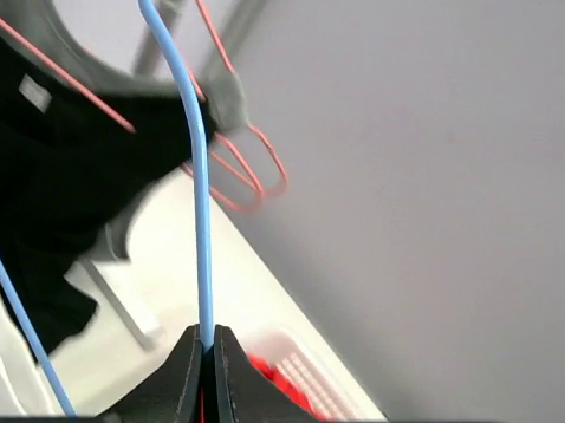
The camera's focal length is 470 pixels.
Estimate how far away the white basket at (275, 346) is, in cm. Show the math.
True span ≈ 4.5 cm
Edges: (296, 386), (318, 361)
Span in pixels = √((318 − 296)² + (386 − 361)²) = 33 px
Depth = focal length × true span / span in pixels = 470 × 4.5 / 33 = 64.1 cm
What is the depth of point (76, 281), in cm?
61.0
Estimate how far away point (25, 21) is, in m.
0.391
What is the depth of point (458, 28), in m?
0.569
